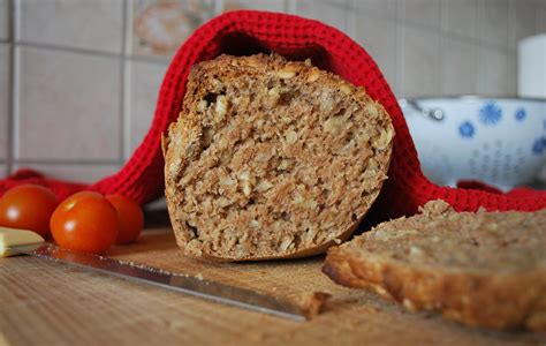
For this image, is the serrated knife blade less than 40 cm away from the camera?
A. No
B. Yes
Answer: B
For this image, is the red cherry tomato near (85, 223) less than 67 cm away from the camera?
A. No
B. Yes
Answer: B
For this image, is the whole grain bread loaf near (272, 158) less than 20 cm away from the camera?
A. No
B. Yes
Answer: A
For this image, is the surface at (220, 173) less than 60 cm away from the camera?
A. No
B. Yes
Answer: B
For this image, is the surface at (143, 49) less than 100 cm away from the camera?
A. No
B. Yes
Answer: B
